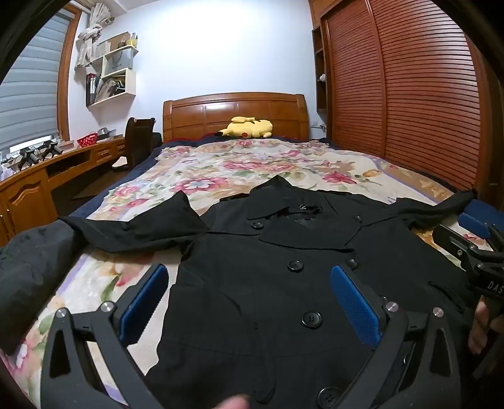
- When you look at this photo, can you tell me which of the two, the yellow plush toy located at <249, 127> or the black double-breasted coat located at <283, 252>, is positioned farther away from the camera that took it?
(1) the black double-breasted coat (2) the yellow plush toy
- 2
- What's the depth of the wooden headboard located at <236, 113> in this frame?
(1) 1.71 m (2) 1.00 m
- 1
- How far apart, point to point, are the wooden headboard located at <236, 113> and the yellow plush toy located at <249, 127>?
(1) 0.62 m (2) 0.29 m (3) 2.87 m (4) 1.33 m
- 2
- How long do you think the yellow plush toy located at <249, 127> is?
(1) 0.61 m (2) 0.41 m (3) 0.27 m
- 2
